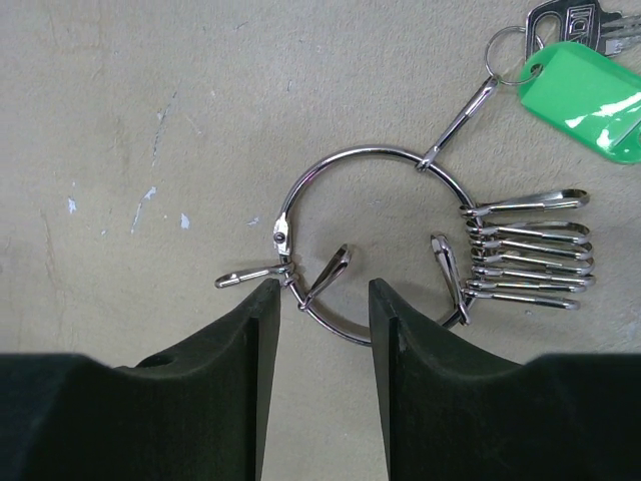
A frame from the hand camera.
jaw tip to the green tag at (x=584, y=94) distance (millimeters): 105
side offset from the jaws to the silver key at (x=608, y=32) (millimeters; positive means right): +85
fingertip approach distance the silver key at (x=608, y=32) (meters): 0.040
